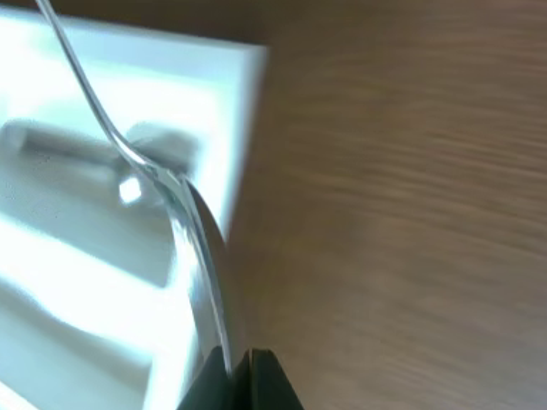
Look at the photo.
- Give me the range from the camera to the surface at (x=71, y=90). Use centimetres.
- Around 28.6 centimetres
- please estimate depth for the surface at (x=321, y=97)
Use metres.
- Around 0.230 metres
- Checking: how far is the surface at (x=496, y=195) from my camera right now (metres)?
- Around 0.201 metres
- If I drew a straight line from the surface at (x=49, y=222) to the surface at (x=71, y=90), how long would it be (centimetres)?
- Around 8.6 centimetres
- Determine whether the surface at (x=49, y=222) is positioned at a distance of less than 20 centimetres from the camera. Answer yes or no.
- No
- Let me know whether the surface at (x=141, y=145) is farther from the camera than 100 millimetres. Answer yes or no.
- Yes
